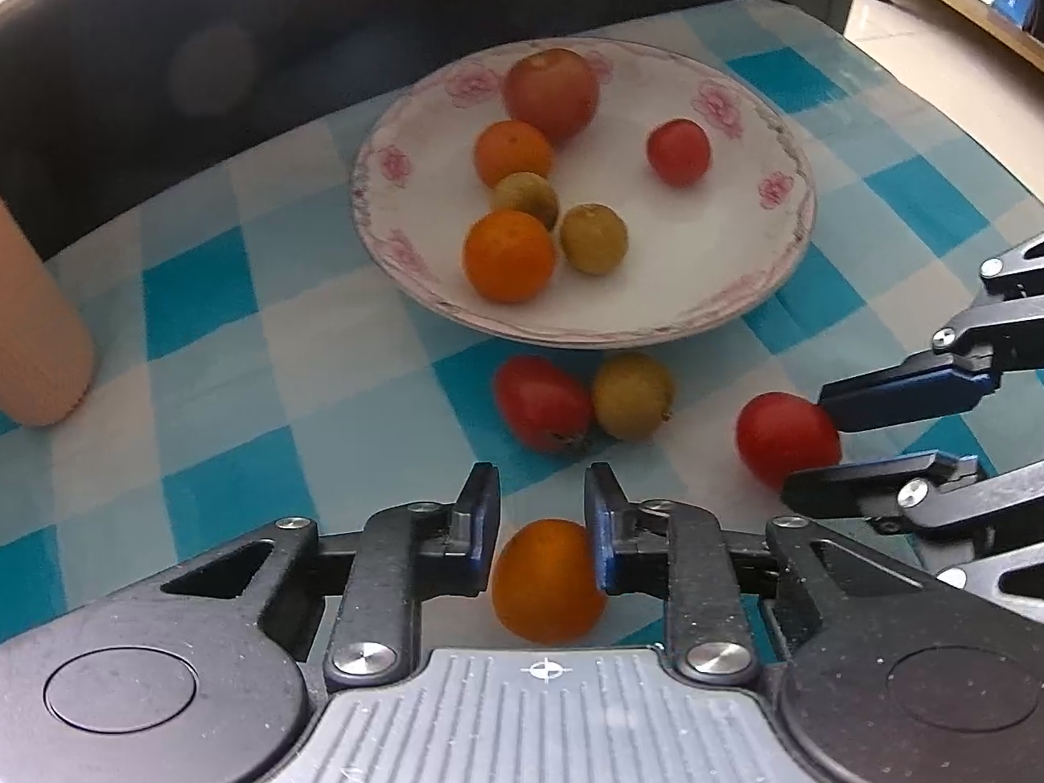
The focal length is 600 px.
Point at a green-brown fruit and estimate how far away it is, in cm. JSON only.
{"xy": [634, 388], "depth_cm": 18.0}
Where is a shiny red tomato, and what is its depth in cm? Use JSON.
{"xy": [678, 149], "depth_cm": 23.6}
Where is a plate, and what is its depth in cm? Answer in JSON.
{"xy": [709, 247], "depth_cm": 23.0}
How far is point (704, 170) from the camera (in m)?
0.244
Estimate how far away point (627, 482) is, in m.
0.186
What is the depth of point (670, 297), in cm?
21.7
